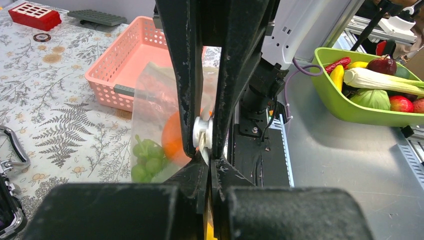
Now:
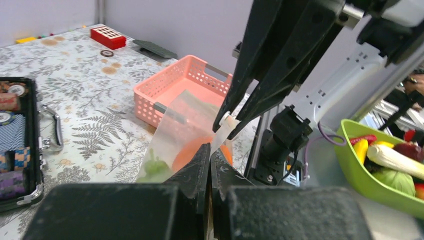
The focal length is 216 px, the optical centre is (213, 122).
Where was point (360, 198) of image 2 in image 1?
[341, 123]
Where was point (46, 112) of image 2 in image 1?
out of view
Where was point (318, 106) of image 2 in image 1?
[286, 47]
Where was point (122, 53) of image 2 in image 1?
[61, 33]
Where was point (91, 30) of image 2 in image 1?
[10, 11]
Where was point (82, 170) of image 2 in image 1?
[60, 179]
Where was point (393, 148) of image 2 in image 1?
[367, 67]
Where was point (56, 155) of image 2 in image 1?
[25, 172]
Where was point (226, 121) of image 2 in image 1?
moved
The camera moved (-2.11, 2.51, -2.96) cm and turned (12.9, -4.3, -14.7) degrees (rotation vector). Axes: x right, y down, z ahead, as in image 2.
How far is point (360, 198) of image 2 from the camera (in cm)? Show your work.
Match in image 1: (341, 123)
Lens distortion: small
Corrected for the turn = (341, 123) rotated by (-12.9, 4.3, 14.7) degrees = (359, 212)
Shift in y = 212 - 198 = 14 px
Pixels from centre = 212 - 122 = 90 px
Depth = (focal length * move down - pixels from centre * move ahead) / shift = (216 * 2.51 - 90 * (-2.96)) / 14 = (542.16 - (-266.4)) / 14 = 808.56 / 14 = 57.8 cm
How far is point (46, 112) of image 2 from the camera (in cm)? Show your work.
Match in image 1: out of view, so can't triangulate
Depth ≈ 43.0 cm
